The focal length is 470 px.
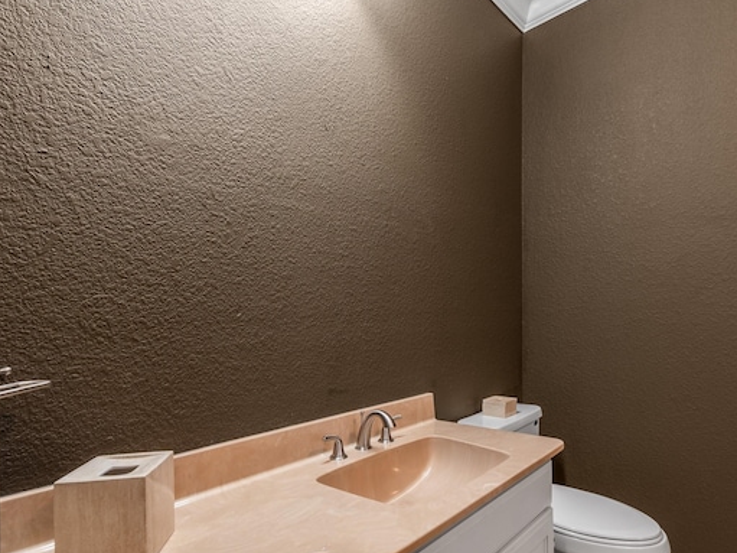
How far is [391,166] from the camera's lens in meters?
1.50

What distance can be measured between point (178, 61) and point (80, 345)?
595 millimetres

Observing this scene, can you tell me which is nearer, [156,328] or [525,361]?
[156,328]

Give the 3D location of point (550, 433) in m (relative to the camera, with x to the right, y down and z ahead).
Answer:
(0.81, 0.70, 2.13)

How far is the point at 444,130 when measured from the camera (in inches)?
68.4

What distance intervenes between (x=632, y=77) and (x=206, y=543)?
84.7 inches

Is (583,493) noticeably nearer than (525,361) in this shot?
Yes

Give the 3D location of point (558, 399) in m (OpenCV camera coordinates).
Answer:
(0.84, 0.54, 2.10)

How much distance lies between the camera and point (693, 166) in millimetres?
1750

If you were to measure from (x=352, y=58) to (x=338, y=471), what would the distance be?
113cm

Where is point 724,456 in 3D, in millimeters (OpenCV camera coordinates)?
(1256, 634, 1679)

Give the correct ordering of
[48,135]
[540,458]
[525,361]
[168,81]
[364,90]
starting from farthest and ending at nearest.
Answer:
[525,361] > [364,90] > [540,458] > [168,81] > [48,135]

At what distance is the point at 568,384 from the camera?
207 centimetres

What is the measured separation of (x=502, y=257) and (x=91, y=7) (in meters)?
1.69

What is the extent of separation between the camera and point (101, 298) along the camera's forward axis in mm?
855

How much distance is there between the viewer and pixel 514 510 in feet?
3.60

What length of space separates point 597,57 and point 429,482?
1847 mm

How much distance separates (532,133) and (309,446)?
174cm

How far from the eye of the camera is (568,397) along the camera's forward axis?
2.07 metres

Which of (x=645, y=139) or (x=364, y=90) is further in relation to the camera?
(x=645, y=139)

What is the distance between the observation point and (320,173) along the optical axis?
4.18ft

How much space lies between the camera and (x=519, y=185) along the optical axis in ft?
7.27

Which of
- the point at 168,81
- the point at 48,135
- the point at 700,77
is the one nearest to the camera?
the point at 48,135
